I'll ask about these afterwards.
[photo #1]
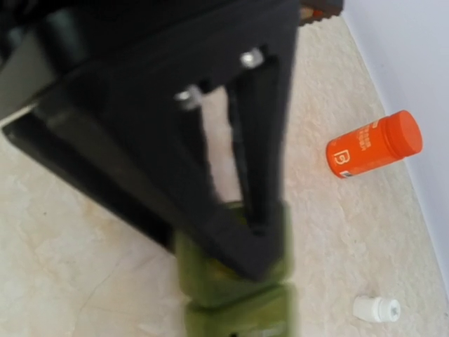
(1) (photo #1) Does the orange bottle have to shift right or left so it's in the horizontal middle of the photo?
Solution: Left
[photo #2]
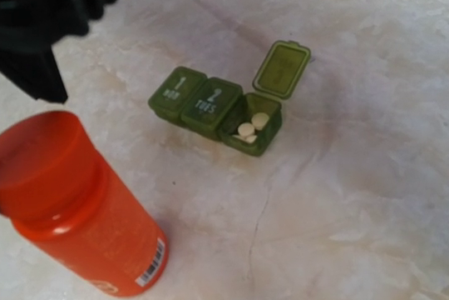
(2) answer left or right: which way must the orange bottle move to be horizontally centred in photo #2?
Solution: Right
